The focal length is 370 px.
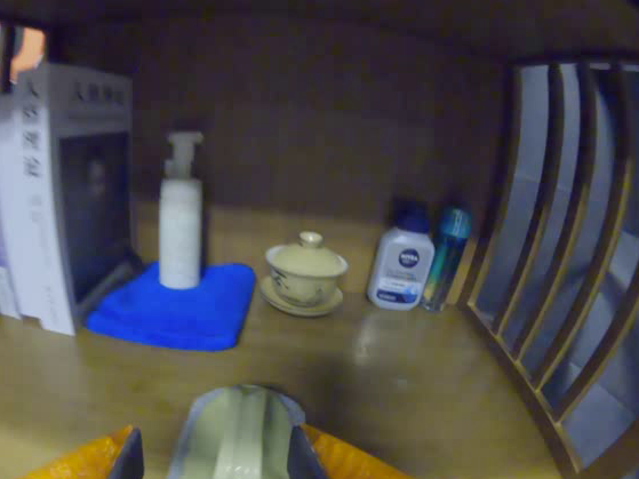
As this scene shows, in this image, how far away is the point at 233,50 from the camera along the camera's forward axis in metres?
0.341

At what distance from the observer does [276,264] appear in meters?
0.353

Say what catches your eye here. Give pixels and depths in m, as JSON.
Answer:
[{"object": "saucer", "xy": [306, 311], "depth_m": 0.355}, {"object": "wooden desk", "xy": [421, 386], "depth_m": 0.280}, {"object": "oval pale-green dish", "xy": [232, 472], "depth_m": 0.123}]

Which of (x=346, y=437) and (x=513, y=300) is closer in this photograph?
(x=346, y=437)

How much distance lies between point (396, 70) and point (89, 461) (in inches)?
17.42

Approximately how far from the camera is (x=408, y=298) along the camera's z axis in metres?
0.413

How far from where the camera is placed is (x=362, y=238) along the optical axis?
425 millimetres

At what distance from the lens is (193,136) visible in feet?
1.126

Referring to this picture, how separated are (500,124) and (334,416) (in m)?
0.395

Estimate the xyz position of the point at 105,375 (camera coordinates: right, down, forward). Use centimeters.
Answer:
(-15.6, 11.5, 22.2)

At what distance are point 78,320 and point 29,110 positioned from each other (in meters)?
0.215

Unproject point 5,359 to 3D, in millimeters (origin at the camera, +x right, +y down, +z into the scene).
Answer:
(-250, 106, 201)

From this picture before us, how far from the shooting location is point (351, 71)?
1.181ft

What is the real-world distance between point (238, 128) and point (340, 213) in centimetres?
15.3

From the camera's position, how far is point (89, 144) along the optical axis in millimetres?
266

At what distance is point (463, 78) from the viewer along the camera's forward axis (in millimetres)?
363

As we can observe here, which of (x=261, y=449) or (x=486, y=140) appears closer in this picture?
(x=261, y=449)

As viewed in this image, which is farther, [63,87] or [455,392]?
[455,392]
